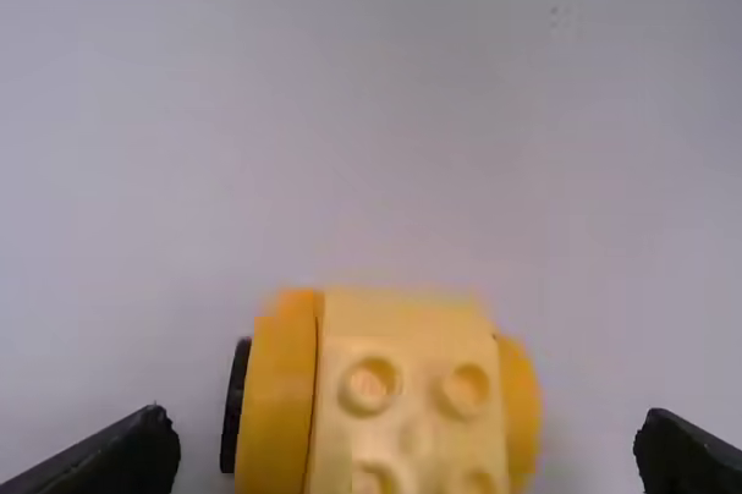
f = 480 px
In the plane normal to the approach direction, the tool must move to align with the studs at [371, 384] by 5 mm left and 21 mm up.
